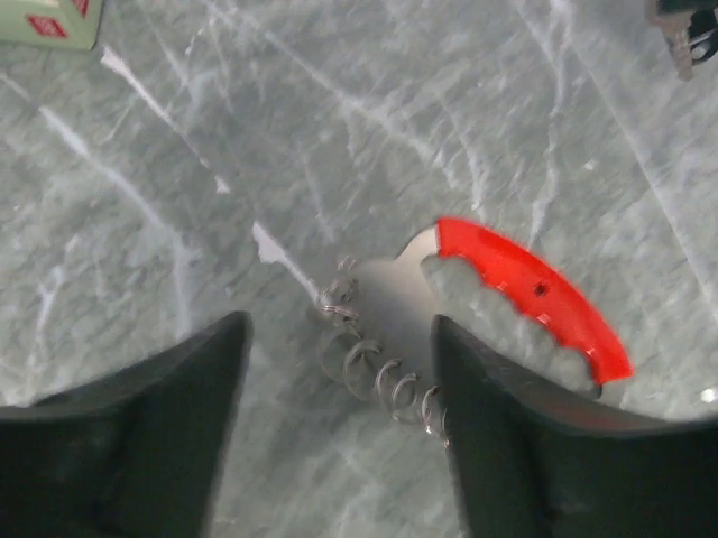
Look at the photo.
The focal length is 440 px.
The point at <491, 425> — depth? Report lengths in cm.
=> 8.2
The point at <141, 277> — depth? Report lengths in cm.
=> 18.9
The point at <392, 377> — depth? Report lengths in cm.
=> 19.5
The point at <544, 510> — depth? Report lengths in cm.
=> 6.4
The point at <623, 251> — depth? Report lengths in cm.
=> 22.9
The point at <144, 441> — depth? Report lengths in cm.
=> 7.7
